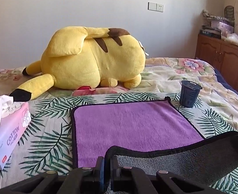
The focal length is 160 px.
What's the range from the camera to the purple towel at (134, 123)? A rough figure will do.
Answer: About 36 cm
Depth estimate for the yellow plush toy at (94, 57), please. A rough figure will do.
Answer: About 55 cm
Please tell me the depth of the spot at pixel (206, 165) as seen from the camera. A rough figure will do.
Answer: About 19 cm
